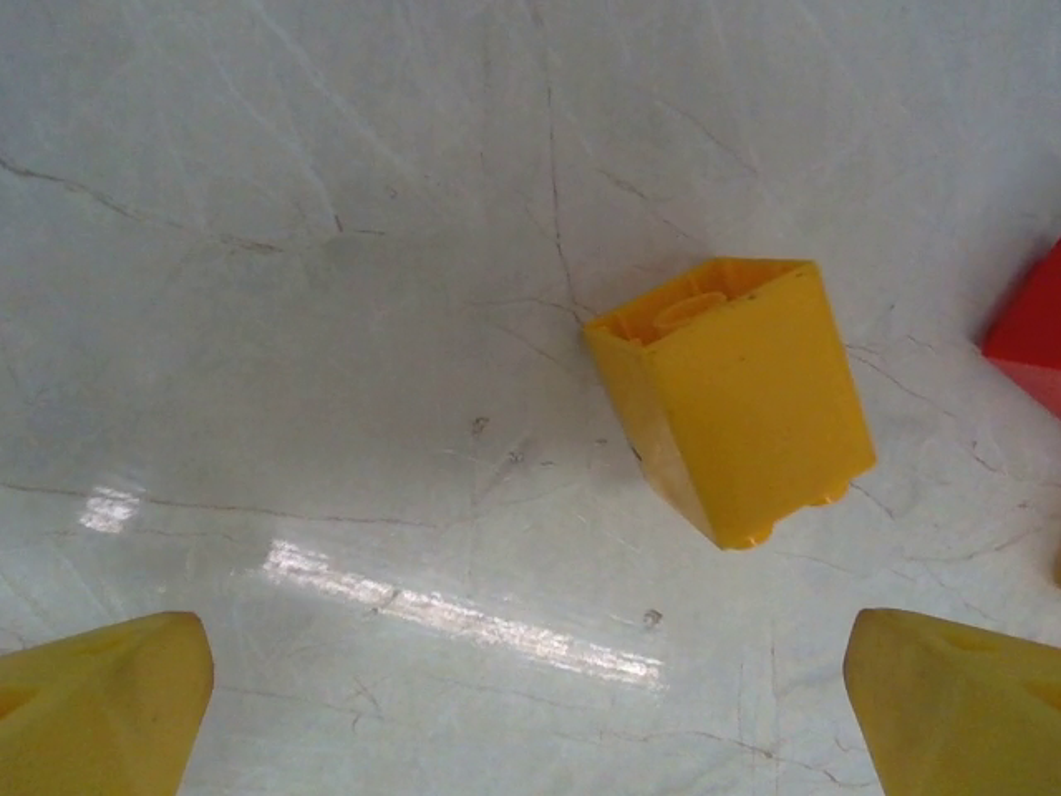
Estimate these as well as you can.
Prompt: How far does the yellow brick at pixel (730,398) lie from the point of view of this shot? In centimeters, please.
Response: 10.2 cm

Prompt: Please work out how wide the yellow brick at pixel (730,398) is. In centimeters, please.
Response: 4.0 cm

